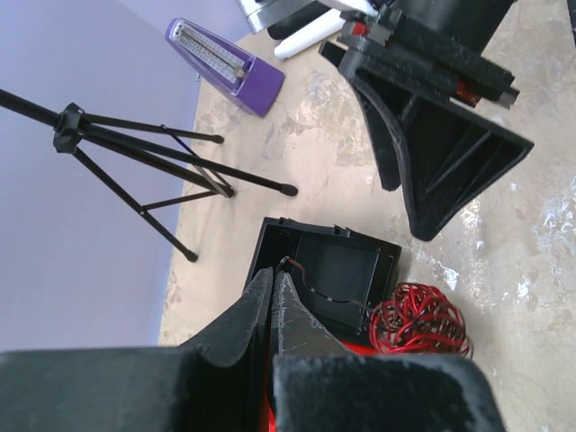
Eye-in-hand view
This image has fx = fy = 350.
In this picture, how far from the camera is the point at (x=483, y=53) in millimetres? Answer: about 431 mm
In this picture, how far from the camera is the point at (x=212, y=148) in millimetres? Answer: about 752 mm
In this picture, how far from the camera is the point at (x=385, y=319) in millimetres? Answer: about 358 mm
In this picture, how far from the camera is the point at (x=562, y=131) in millimetres? Answer: about 357 mm
